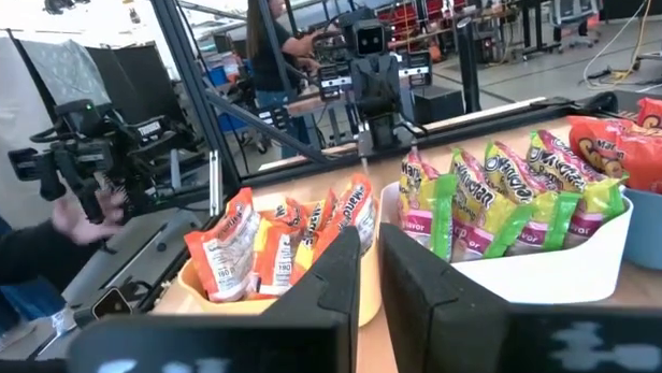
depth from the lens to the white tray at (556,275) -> 28 cm
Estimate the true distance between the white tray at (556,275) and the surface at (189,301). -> 40 cm
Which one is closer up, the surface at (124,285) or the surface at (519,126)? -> The surface at (124,285)
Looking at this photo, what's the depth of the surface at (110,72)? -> 323 cm
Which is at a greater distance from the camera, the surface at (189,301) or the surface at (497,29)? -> The surface at (497,29)
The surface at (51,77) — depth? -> 284 cm
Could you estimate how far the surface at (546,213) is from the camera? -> 26 cm
